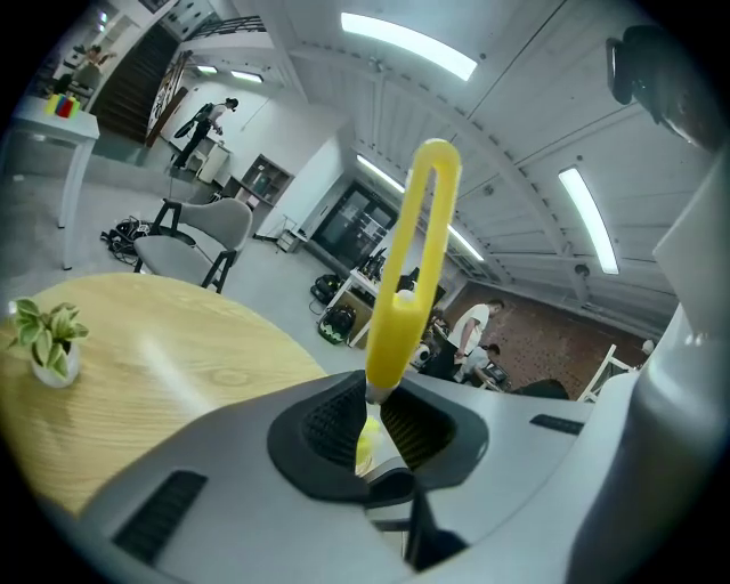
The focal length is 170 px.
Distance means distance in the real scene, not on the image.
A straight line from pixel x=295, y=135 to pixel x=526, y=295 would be 5.40 m long.
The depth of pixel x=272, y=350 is 0.32 m.
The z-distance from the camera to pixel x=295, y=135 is 2.31 m.
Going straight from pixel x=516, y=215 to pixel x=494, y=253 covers 1.45 m.
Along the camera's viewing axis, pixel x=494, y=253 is 3.25 m out.
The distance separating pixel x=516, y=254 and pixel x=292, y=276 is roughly 4.04 m.
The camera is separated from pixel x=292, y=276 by 2.64 m.
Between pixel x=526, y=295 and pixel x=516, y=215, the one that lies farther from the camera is pixel x=526, y=295.
